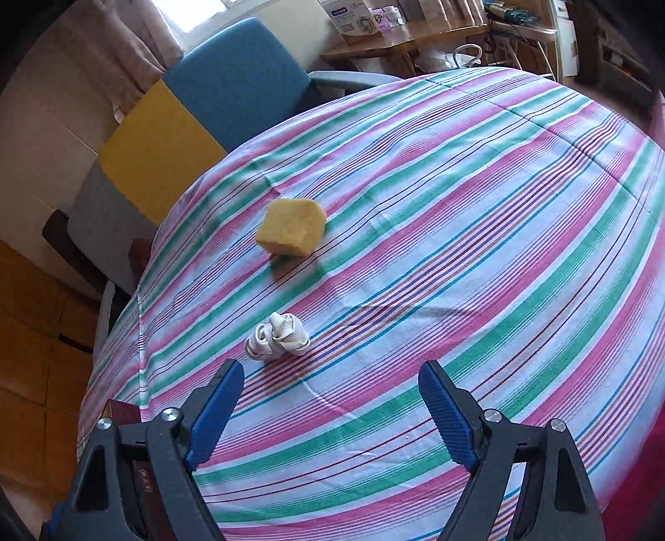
If I'm looking through this camera, how far away is the spot at pixel (430,403)?
Close to 3.8 inches.
I'd like the distance from the camera to the striped cloth located at (457,249).
It's about 7.3 inches away.
What's the range from the camera to the spot at pixel (379,359)?
That's 7.0 inches.
Give a pixel on a yellow sponge block, and its distance along the optical axis in inches.
(290,227), 9.3 inches
